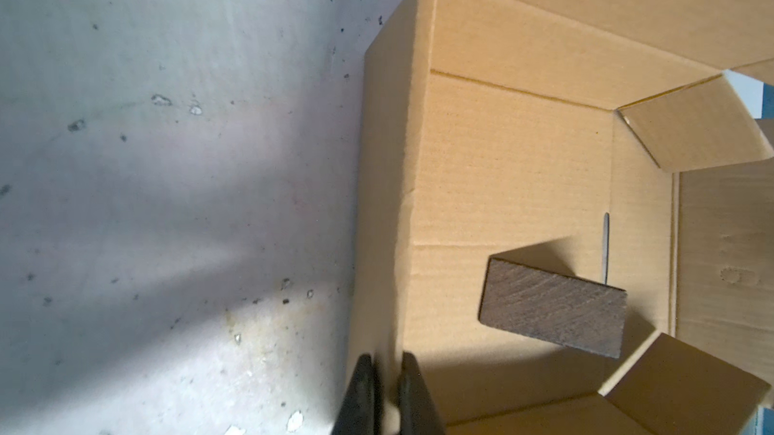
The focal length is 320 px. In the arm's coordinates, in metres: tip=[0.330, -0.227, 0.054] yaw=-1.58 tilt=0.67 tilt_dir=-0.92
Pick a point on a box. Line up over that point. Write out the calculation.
Box: pixel (558, 119)
Going straight down, the gripper lands at: (323, 309)
Gap right in the picture ≈ 0.134 m
Gap up in the picture ≈ 0.076 m
Picture right, in the arm's axes = (cos(yaw), sin(yaw)) = (cos(-1.58), sin(-1.58)) = (-0.009, -1.000)
Picture up, in the arm's axes = (-sin(yaw), cos(yaw)) = (1.000, -0.009)
Move = gap right × picture right + gap up × picture up = 0.134 × (-0.009, -1.000) + 0.076 × (1.000, -0.009) = (0.075, -0.135) m
Goal = tip + move = (0.330, -0.227) + (0.075, -0.135) = (0.405, -0.362) m
Length of the move = √(0.075² + (-0.135)²) = 0.154 m
Lined up already (within 0.02 m)? 0.154 ≥ 0.02, so no
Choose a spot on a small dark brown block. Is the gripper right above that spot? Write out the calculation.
Small dark brown block: pixel (571, 311)
Going straight down, the gripper lands at: (323, 309)
Gap right in the picture ≈ 0.121 m
Gap up in the picture ≈ -0.018 m
Picture right, in the arm's axes = (cos(yaw), sin(yaw)) = (cos(-1.58), sin(-1.58)) = (-0.009, -1.000)
Picture up, in the arm's axes = (-sin(yaw), cos(yaw)) = (1.000, -0.009)
Move = gap right × picture right + gap up × picture up = 0.121 × (-0.009, -1.000) + (-0.018) × (1.000, -0.009) = (-0.019, -0.121) m
Goal = tip + move = (0.330, -0.227) + (-0.019, -0.121) = (0.311, -0.348) m
Length of the move = √((-0.019)² + (-0.121)²) = 0.122 m
Lined up (within 0.02 m)? 0.122 ≥ 0.02, so no
